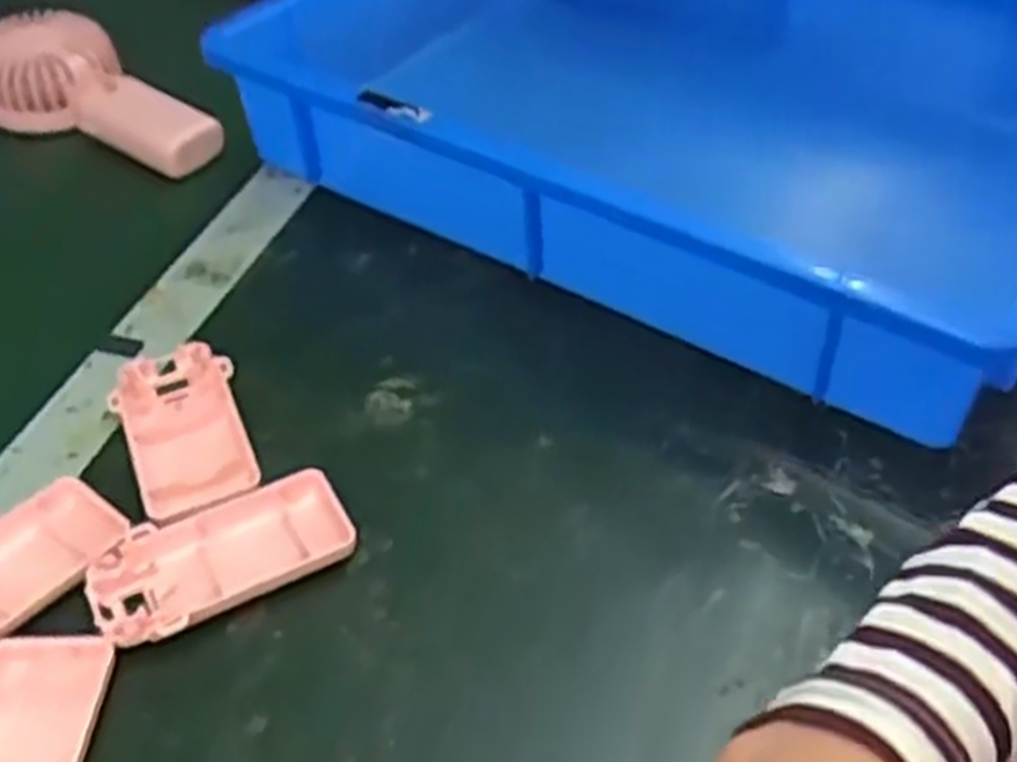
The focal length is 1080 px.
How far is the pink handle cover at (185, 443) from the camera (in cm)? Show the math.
Edges: (136, 358), (188, 514)
True span ≈ 7.1 cm
Span in the image = √((188 - 136)² + (514 - 358)²) = 164 px
Distance from the camera = focal length · true span / span in the image = 1080 · 7.1 / 164 = 46.8 cm
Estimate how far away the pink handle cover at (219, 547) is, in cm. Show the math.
Edges: (90, 611), (340, 500)
True span ≈ 10.6 cm
Span in the image = √((340 - 90)² + (611 - 500)²) = 274 px
Distance from the camera = focal length · true span / span in the image = 1080 · 10.6 / 274 = 41.8 cm
